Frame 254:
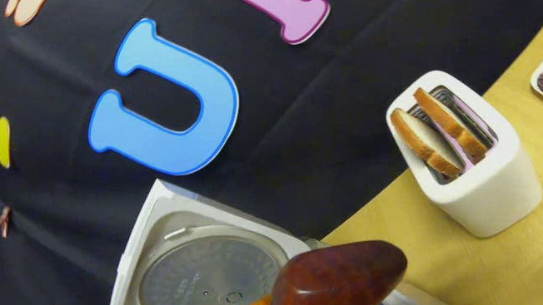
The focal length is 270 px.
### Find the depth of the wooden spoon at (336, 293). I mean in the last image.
approximately 63 mm

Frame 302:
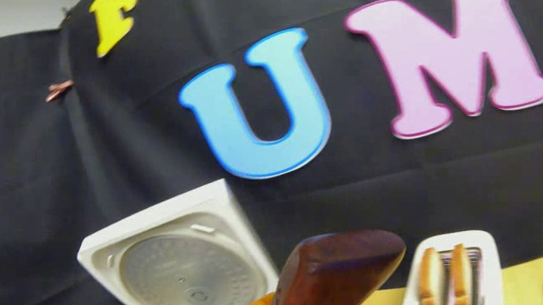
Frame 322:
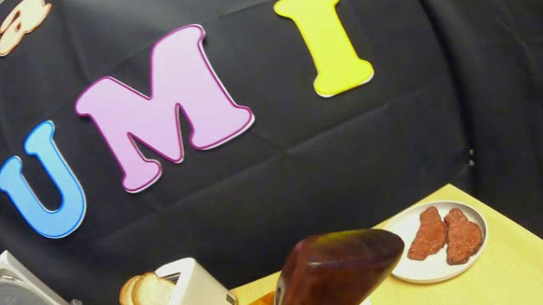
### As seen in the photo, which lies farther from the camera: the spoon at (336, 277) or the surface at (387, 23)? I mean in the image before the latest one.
the surface at (387, 23)

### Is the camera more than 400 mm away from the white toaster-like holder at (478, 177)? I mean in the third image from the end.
no

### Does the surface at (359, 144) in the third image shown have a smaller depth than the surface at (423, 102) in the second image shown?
no

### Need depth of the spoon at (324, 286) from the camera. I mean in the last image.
approximately 58 mm

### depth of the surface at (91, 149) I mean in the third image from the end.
approximately 524 mm

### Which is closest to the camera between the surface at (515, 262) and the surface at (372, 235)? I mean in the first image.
the surface at (515, 262)

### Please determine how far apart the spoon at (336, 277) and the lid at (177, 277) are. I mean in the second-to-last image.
approximately 302 mm

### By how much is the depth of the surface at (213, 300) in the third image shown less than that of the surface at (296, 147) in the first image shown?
122 mm

